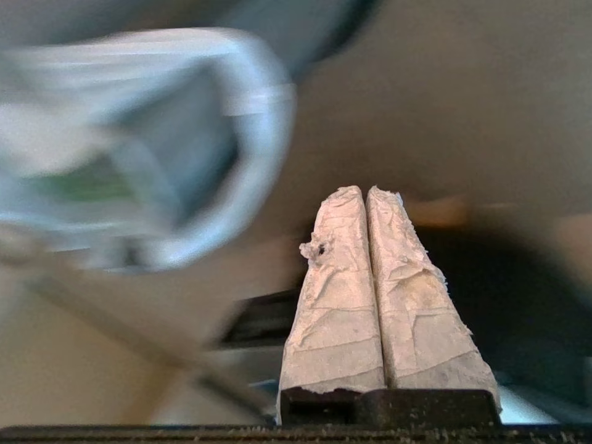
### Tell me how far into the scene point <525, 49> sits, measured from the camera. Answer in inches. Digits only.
13.1

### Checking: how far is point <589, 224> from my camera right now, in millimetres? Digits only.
439

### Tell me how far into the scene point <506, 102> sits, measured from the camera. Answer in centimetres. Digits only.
37.6

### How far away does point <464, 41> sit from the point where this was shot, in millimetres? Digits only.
351

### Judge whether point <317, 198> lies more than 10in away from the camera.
yep

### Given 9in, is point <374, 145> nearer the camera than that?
nope

